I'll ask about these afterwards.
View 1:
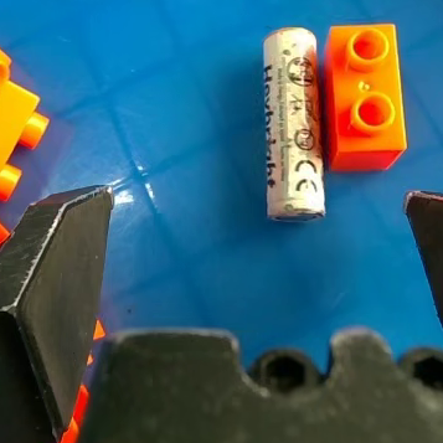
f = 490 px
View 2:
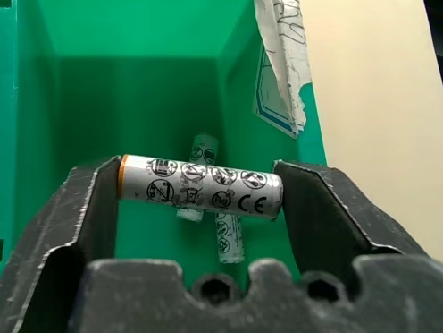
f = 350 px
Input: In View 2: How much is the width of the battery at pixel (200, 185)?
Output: 0.5 inches.
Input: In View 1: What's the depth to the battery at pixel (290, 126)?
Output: 4.7 inches.
